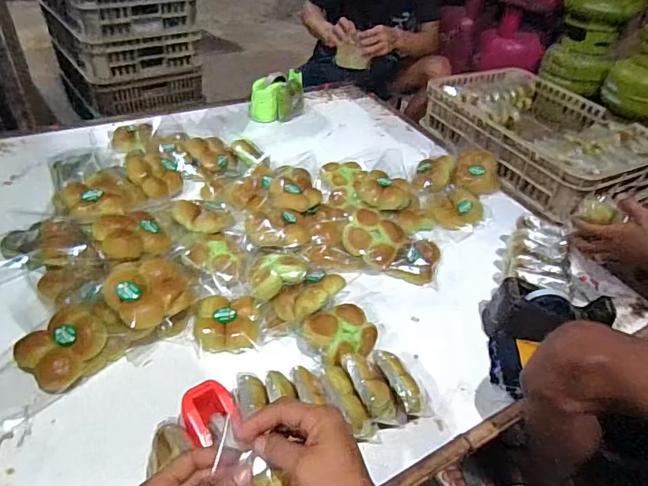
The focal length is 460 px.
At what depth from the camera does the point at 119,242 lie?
78.3 centimetres

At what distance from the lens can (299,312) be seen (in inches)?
30.30

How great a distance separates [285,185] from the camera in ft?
3.280

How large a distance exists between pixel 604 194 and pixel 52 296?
1195mm

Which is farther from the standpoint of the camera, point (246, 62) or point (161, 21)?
point (246, 62)

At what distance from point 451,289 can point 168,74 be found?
128.0 centimetres

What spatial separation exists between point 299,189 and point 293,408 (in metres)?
0.661

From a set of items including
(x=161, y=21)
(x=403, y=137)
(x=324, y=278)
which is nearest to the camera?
(x=324, y=278)

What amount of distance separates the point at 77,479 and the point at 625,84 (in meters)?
1.791

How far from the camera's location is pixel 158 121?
1.259m

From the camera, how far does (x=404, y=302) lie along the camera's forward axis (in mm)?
887

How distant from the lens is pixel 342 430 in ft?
1.234

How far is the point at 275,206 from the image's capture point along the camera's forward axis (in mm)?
997

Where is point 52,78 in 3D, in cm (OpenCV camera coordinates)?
(-123.1, -74.6, 207.8)

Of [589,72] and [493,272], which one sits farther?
[589,72]

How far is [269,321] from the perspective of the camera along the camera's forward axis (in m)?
0.780

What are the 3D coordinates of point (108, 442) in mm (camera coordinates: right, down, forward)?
(-303, 281, 649)

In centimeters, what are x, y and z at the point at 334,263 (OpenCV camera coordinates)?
(2.1, 4.1, 92.2)

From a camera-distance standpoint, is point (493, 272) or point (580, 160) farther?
point (580, 160)

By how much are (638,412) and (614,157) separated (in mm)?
796

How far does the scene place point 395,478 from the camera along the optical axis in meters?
0.656

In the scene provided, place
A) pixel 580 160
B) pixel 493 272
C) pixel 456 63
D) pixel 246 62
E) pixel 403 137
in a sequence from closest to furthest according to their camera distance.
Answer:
pixel 493 272, pixel 580 160, pixel 403 137, pixel 456 63, pixel 246 62

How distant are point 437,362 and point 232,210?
514 mm
